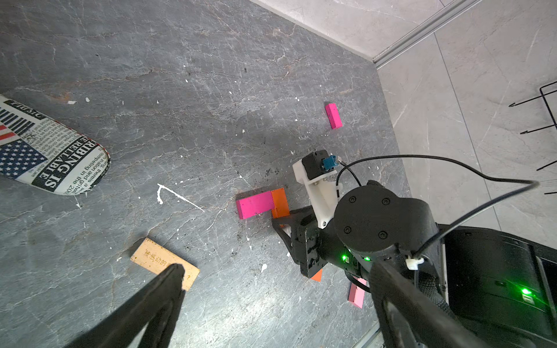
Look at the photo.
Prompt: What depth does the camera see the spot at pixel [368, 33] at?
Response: 65.1 centimeters

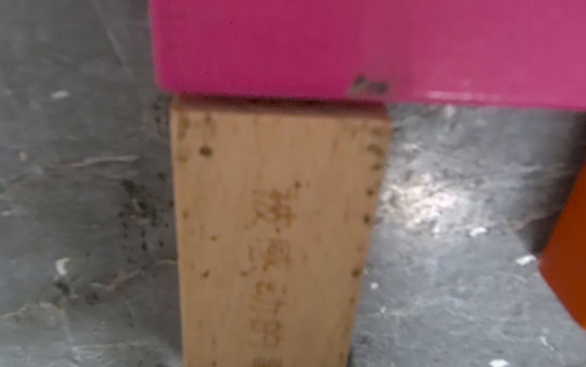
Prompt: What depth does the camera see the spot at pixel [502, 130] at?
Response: 6.8 centimeters

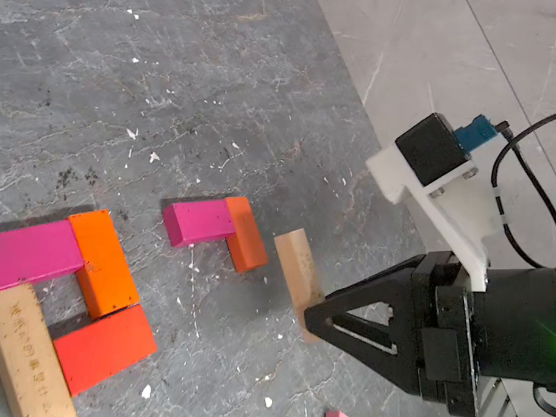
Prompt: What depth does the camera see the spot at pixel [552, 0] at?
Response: 66.5 centimeters

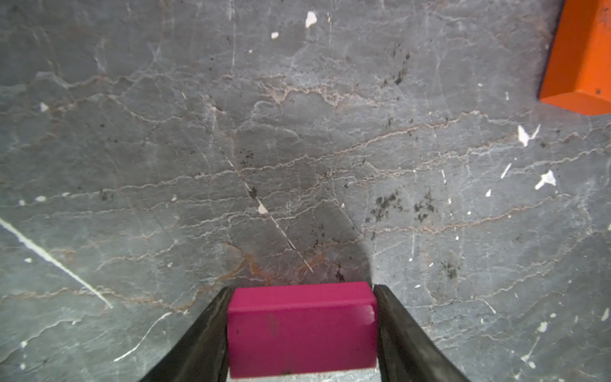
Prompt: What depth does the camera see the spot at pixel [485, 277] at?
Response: 10.6 centimeters

